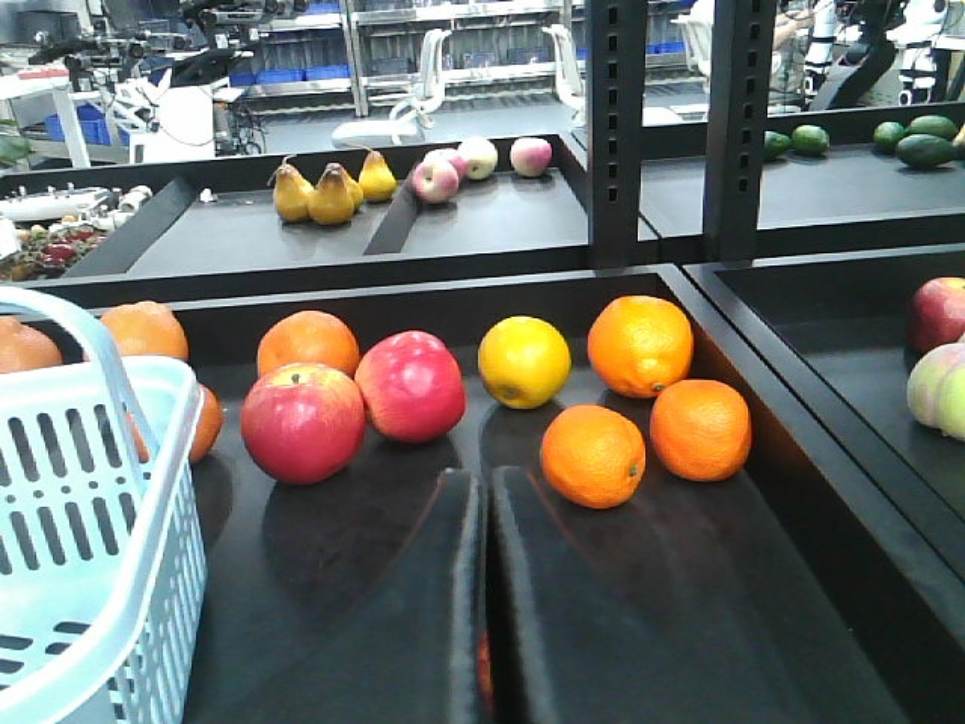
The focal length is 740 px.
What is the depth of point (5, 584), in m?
0.497
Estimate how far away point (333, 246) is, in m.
1.186
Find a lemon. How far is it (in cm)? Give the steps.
Position in the image: (523, 353)
Edge pixels: (524, 315), (524, 408)
Span in the image = 408 - 315 = 93 px
Actual span ≈ 8.4 cm
Depth = focal length · actual span / span in the image = 740 · 8.4 / 93 = 66.8 cm
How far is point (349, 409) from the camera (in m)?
0.596
